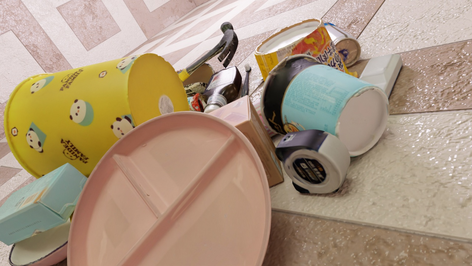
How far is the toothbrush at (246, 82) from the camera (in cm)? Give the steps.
Edge pixels: (248, 63), (244, 96)
Actual size across the line of sight ≈ 7.3 cm
Size in pixels = sqrt((248 - 244)^2 + (96 - 63)^2) = 33 px
Focal length ≈ 340 px
Depth = focal length * actual size / size in pixels = 340 * 7.3 / 33 = 75.2 cm
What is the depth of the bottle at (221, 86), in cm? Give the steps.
Edge pixels: (202, 97), (241, 78)
Actual size across the line of sight ≈ 9.1 cm
Size in pixels = sqrt((241 - 202)^2 + (97 - 78)^2) = 43 px
Depth = focal length * actual size / size in pixels = 340 * 9.1 / 43 = 72.0 cm
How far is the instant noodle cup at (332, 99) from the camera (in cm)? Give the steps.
Edge pixels: (263, 84), (386, 124)
Actual size across the line of sight ≈ 15.2 cm
Size in pixels = sqrt((386 - 263)^2 + (124 - 84)^2) = 129 px
Depth = focal length * actual size / size in pixels = 340 * 15.2 / 129 = 40.1 cm
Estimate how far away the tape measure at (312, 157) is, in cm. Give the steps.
Edge pixels: (277, 156), (350, 156)
Actual size across the line of sight ≈ 7.5 cm
Size in pixels = 350 - 277 = 73 px
Depth = focal length * actual size / size in pixels = 340 * 7.5 / 73 = 34.9 cm
